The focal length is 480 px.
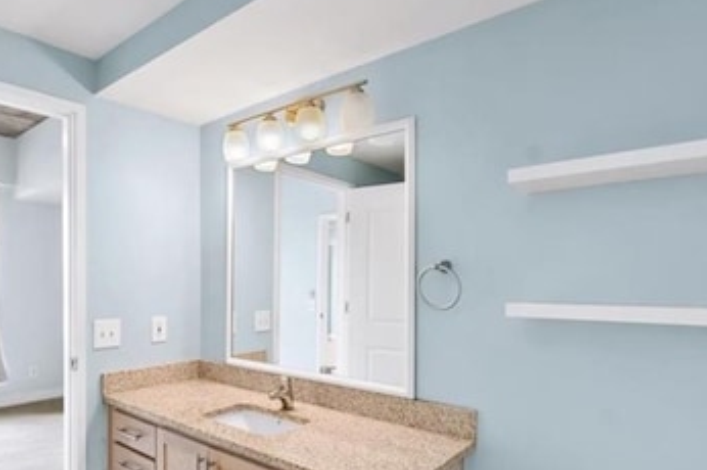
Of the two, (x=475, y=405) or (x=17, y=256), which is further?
(x=17, y=256)

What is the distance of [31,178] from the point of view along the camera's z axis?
463 cm

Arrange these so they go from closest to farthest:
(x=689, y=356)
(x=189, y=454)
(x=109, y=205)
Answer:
(x=689, y=356), (x=189, y=454), (x=109, y=205)

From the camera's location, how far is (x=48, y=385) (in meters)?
4.99

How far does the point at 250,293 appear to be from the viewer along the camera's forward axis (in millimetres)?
2425

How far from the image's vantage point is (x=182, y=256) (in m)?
2.55

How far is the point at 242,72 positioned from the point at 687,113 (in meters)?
1.56

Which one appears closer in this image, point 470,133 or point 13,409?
point 470,133

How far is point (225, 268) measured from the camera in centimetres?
252

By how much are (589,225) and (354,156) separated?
36.5 inches

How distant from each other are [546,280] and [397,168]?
689 millimetres

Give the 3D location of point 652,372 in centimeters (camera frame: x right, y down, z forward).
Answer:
(81, 40, 145)

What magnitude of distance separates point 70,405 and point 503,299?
1955 millimetres

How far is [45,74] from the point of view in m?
2.06

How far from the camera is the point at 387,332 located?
1.93 meters

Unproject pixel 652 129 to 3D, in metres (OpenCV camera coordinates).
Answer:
(0.81, -0.28, 1.52)

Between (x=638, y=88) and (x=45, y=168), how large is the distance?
489 cm

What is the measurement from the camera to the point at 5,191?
189 inches

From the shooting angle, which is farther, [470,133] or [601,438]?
[470,133]

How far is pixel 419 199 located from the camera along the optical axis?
1.88m

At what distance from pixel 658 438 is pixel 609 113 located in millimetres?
937

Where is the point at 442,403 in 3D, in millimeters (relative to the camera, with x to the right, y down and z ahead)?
(300, 622, 1749)

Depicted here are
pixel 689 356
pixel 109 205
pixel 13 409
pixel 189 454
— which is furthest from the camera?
pixel 13 409
